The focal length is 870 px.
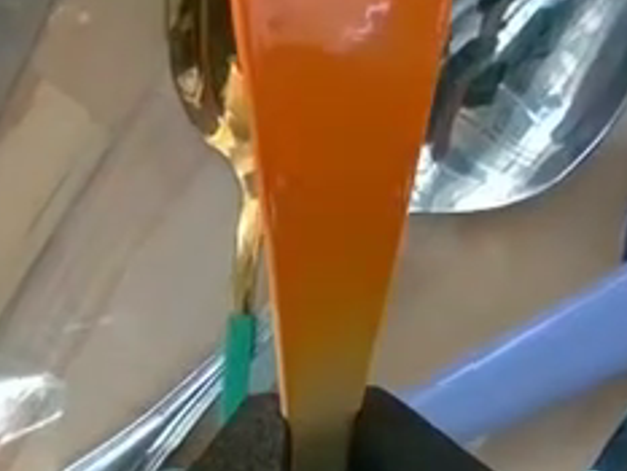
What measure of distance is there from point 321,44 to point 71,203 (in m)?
0.142

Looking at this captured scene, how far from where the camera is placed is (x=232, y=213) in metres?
0.188

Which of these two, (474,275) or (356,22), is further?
(474,275)

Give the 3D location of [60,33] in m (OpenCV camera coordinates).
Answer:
(-0.058, -0.046, 0.195)

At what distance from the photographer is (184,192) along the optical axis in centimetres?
19.1

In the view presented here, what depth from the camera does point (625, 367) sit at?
0.524ft

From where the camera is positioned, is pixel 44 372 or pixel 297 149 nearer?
pixel 297 149

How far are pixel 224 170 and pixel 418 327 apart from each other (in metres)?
0.052

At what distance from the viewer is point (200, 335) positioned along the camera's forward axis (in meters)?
0.191

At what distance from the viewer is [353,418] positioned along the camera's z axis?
0.088 m

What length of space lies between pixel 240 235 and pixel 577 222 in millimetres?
67

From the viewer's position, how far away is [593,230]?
0.550ft

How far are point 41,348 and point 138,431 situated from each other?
3.1 cm

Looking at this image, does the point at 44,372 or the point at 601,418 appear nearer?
the point at 601,418

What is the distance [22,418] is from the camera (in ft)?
0.667

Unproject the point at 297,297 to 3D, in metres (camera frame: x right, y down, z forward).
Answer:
(-0.002, 0.006, 0.078)

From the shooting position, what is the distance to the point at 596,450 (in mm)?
171

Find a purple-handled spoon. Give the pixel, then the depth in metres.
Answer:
[620, 308], 0.157 metres

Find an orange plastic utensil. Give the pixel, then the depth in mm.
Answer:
[337, 28], 67 mm
